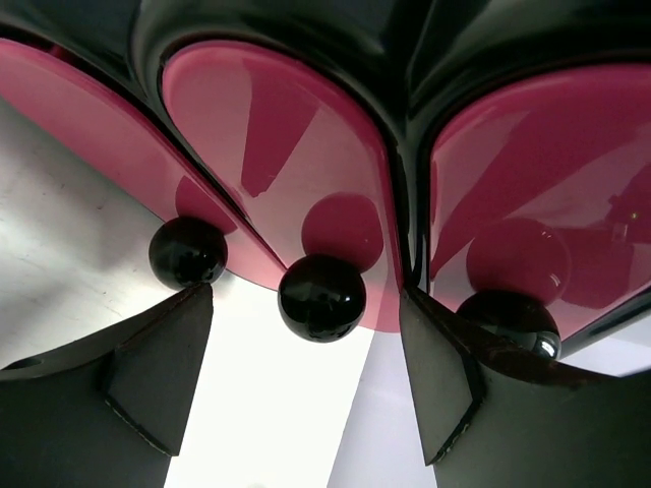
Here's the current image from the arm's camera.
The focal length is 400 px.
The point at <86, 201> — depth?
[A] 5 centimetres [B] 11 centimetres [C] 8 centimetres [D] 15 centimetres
D
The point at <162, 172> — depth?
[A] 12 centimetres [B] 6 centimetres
A
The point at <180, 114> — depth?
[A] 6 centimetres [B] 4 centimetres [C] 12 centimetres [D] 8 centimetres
D
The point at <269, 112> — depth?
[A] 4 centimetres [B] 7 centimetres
B
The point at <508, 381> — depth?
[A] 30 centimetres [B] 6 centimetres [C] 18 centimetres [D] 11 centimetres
B
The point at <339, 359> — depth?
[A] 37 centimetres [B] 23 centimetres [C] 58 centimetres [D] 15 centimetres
C
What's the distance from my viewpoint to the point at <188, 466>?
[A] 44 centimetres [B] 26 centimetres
B
